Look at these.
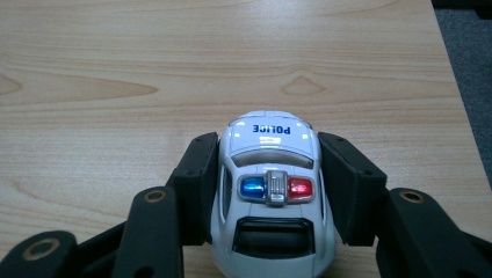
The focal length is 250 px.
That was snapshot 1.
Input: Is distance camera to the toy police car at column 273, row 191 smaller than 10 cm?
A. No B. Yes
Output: B
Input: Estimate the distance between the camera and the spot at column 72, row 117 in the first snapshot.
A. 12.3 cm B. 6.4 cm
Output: A
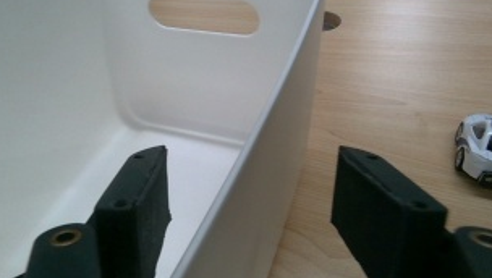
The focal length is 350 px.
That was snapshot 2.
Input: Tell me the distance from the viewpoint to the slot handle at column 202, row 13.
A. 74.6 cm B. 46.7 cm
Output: B
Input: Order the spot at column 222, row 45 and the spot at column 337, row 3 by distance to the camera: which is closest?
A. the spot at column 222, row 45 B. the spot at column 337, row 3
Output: A
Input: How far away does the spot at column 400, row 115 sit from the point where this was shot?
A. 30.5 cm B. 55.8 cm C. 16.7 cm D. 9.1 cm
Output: A
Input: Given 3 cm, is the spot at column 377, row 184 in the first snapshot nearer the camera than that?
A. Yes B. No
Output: B
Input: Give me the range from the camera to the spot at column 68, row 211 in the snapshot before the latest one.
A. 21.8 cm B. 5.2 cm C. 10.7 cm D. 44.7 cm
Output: C
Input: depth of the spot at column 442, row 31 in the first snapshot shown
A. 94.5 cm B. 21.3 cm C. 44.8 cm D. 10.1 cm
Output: A
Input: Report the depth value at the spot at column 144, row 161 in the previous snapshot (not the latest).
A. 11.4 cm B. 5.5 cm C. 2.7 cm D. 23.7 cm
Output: A
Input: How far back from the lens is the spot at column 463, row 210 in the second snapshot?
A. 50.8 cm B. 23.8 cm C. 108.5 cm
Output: B
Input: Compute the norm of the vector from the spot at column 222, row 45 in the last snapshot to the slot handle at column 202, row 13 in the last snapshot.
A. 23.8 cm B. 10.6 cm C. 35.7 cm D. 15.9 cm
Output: A
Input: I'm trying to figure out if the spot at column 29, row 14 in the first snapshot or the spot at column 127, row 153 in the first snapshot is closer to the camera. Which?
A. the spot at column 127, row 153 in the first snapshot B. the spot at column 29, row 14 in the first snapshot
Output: A
